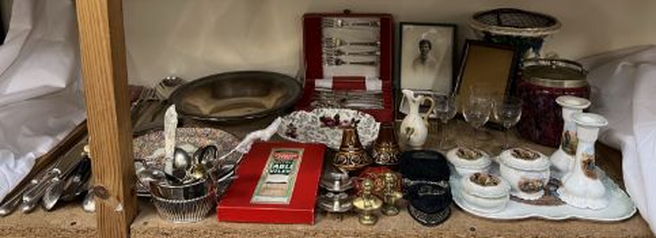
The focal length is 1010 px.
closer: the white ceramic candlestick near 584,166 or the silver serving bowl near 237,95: white ceramic candlestick
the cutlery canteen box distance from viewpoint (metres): 1.99
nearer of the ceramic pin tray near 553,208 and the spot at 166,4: ceramic pin tray near 553,208
